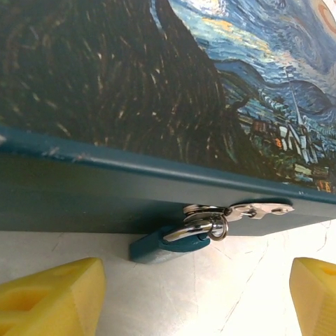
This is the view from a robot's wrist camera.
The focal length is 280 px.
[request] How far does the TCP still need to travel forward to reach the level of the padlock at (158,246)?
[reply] about 0.8 centimeters
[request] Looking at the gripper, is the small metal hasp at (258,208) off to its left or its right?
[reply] right
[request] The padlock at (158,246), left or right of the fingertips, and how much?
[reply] 1.4 centimeters to the left
